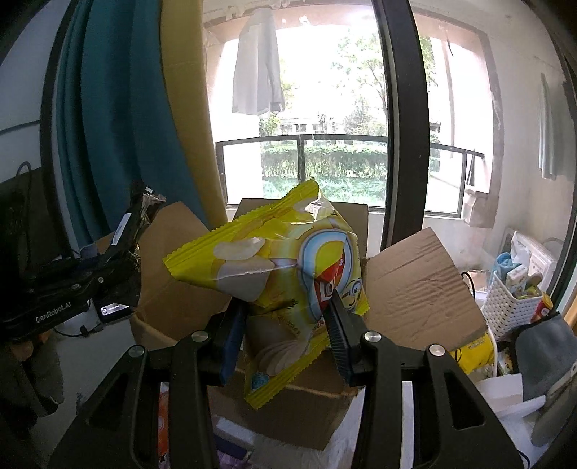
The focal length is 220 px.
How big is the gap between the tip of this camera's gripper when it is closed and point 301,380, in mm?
219

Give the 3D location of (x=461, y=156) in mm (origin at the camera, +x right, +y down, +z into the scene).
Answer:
(1560, -711, 1408)

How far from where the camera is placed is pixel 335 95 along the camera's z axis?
57.87 inches

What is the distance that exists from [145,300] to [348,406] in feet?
0.88

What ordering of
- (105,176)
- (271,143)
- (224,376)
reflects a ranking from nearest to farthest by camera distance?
(224,376)
(105,176)
(271,143)

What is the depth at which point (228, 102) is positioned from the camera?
1.56 metres

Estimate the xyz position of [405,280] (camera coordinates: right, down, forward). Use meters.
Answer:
(0.137, 0.049, 0.223)

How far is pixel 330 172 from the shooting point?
1760 mm

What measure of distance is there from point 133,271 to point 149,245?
14.1 centimetres

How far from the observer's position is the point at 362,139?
1.58 meters

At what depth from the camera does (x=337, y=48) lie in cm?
119.4

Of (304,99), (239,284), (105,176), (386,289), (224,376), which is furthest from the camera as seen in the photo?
(304,99)

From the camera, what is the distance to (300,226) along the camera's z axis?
0.12 m

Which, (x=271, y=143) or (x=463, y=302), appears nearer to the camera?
(x=463, y=302)

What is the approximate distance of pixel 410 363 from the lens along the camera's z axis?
0.06 m

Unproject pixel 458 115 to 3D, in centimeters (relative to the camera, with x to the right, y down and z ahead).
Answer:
(158.4, -110.7, 133.5)

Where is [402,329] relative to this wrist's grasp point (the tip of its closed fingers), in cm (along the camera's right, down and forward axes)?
(10.4, 4.6, 3.8)

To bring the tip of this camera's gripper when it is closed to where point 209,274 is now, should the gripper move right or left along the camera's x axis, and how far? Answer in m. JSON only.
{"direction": "left", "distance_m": 0.033}

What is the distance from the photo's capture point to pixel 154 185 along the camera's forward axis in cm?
39.4

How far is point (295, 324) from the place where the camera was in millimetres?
103

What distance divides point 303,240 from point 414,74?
1.346 ft

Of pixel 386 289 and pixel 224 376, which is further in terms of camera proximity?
pixel 386 289

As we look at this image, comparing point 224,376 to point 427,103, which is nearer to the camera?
point 224,376

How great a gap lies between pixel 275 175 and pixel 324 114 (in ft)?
2.19

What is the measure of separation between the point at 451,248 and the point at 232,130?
2257 millimetres

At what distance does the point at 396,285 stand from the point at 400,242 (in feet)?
0.31

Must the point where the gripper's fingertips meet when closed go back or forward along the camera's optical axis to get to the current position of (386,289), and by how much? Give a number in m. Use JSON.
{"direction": "forward", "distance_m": 0.107}
